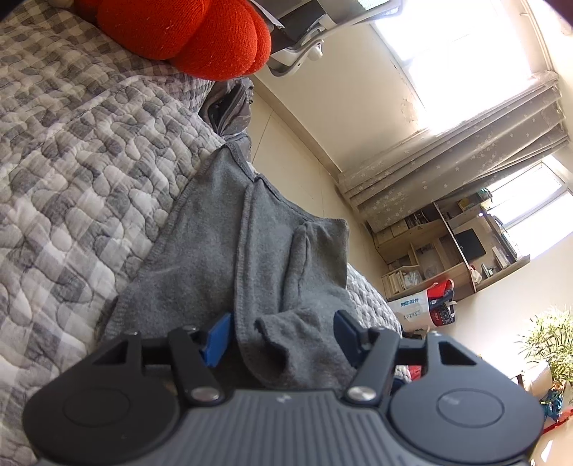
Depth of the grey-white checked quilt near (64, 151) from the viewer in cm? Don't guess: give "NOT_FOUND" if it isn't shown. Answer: 11.9
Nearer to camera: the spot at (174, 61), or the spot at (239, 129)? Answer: spot at (174, 61)
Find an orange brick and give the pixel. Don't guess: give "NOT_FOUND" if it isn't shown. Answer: NOT_FOUND
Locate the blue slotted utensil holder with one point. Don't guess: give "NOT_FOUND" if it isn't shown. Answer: NOT_FOUND
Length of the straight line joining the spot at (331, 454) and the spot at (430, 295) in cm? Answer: 195.7
